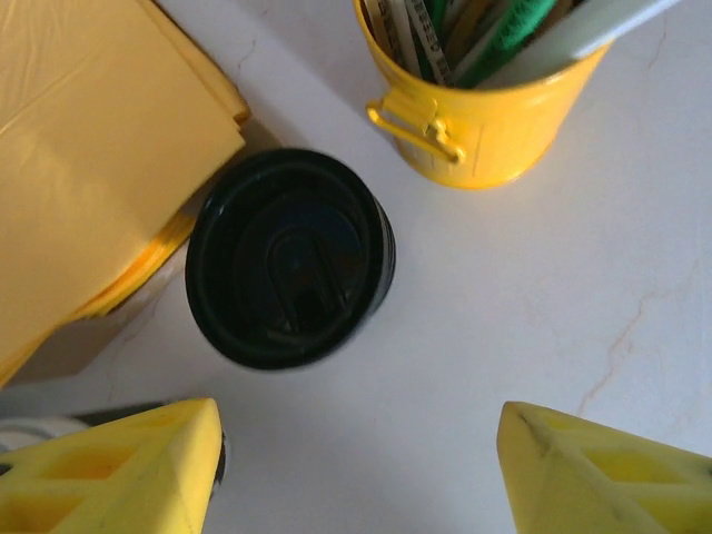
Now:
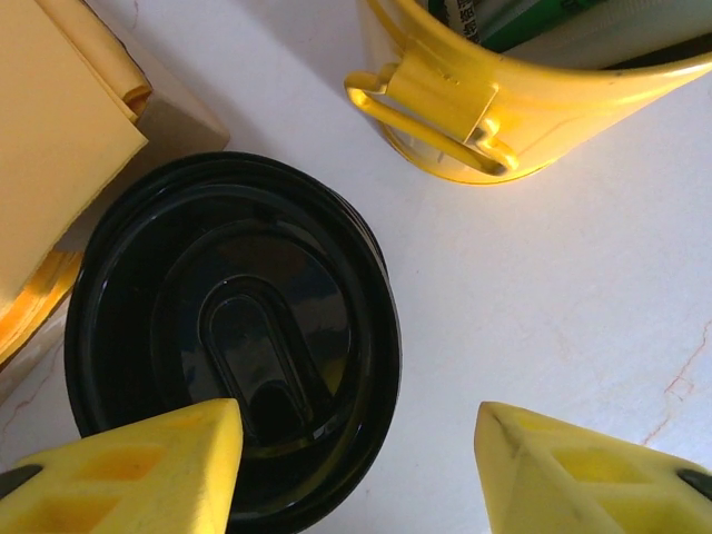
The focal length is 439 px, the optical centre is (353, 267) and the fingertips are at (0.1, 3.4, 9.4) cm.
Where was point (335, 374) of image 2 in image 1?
[350, 288]
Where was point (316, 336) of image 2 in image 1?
[341, 263]
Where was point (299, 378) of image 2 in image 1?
[328, 286]
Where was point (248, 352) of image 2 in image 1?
[297, 270]
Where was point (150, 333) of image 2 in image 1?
[235, 260]
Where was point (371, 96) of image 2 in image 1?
[379, 113]
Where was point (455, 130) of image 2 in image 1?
[417, 126]
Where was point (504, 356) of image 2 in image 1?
[484, 318]
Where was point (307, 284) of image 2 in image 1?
[338, 232]
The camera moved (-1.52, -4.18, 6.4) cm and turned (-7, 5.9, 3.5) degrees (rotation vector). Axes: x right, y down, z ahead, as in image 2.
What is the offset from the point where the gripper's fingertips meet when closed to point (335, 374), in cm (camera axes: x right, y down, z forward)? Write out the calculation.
Same point in image 1: (350, 288)
Lens distortion: small
With the camera's turn undone = (350, 288) rotated by (7, -5.9, -3.5) degrees = (304, 236)
Parallax in y = 236 - 374 = -138 px
Pixels from centre = 236 - 267 = -31 px
Depth = (focal length · move down - pixels from centre · move ahead) / parallax = (439 · (-4.18) - (-31) · 6.4) / (-138) = (-1835.02 - (-198.4)) / (-138) = -1636.62 / (-138) = 11.9 cm
Right of the camera = (x - centre x) · depth / focal length = (335 - 353) · 11.9 / 439 = -0.5 cm
Down from the camera = (y - centre y) · depth / focal length = (374 - 267) · 11.9 / 439 = 2.9 cm
From the fingertips = (right, down, depth) - fingertips = (-0.5, 2.9, 11.9) - (0.1, 3.4, 9.4) = (-0.6, -0.5, 2.5) cm
Would the fingertips close on that exact spot? no
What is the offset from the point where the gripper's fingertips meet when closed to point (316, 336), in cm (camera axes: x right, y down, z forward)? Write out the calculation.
Same point in image 1: (341, 263)
Lens distortion: small
With the camera's turn undone = (341, 263) rotated by (7, -5.9, -3.5) degrees = (293, 211)
Parallax in y = 211 - 336 = -125 px
Pixels from centre = 211 - 267 = -56 px
Depth = (focal length · move down - pixels from centre · move ahead) / parallax = (439 · (-4.18) - (-56) · 6.4) / (-125) = (-1835.02 - (-358.4)) / (-125) = -1476.62 / (-125) = 11.8 cm
Right of the camera = (x - centre x) · depth / focal length = (316 - 353) · 11.8 / 439 = -1.0 cm
Down from the camera = (y - centre y) · depth / focal length = (336 - 267) · 11.8 / 439 = 1.9 cm
From the fingertips = (right, down, depth) - fingertips = (-1.0, 1.9, 11.8) - (0.1, 3.4, 9.4) = (-1.1, -1.5, 2.4) cm
Would the fingertips close on that exact spot? no
